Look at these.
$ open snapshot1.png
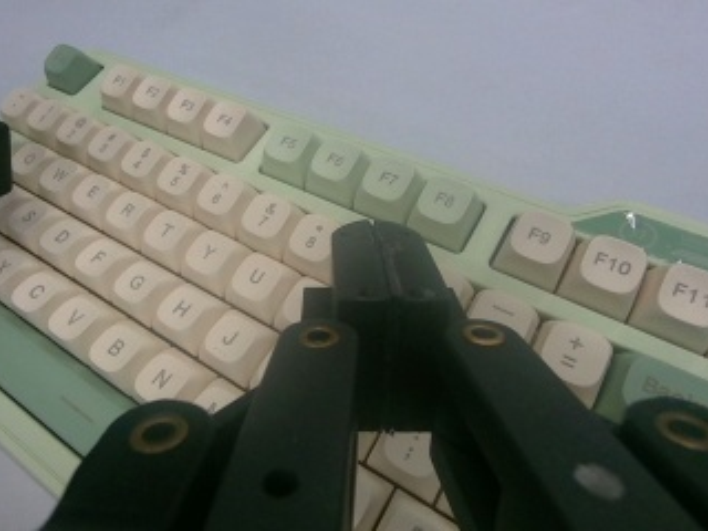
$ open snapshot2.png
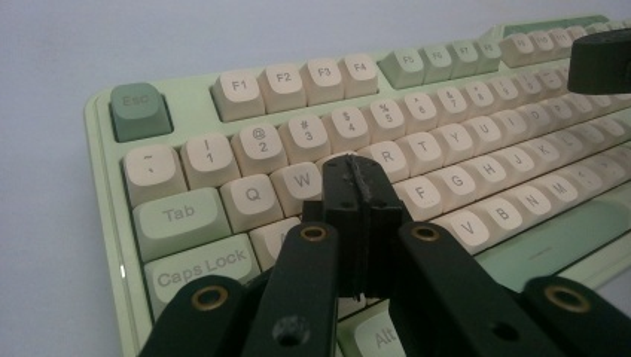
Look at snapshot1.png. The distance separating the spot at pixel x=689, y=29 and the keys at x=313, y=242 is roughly 222 mm.
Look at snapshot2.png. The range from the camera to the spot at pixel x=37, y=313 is 107 mm.
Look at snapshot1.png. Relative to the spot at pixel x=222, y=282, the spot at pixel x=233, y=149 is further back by 26 mm.
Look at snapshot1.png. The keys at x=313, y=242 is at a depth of 143 mm.
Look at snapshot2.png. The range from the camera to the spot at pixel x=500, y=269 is 116 mm.
